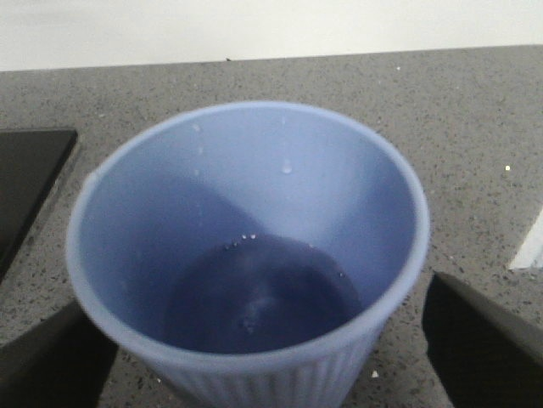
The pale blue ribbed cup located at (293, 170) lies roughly 43 millimeters from the fingertips.
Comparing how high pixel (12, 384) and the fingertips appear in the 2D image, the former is lower.
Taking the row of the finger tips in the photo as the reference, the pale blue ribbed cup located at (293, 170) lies above it.
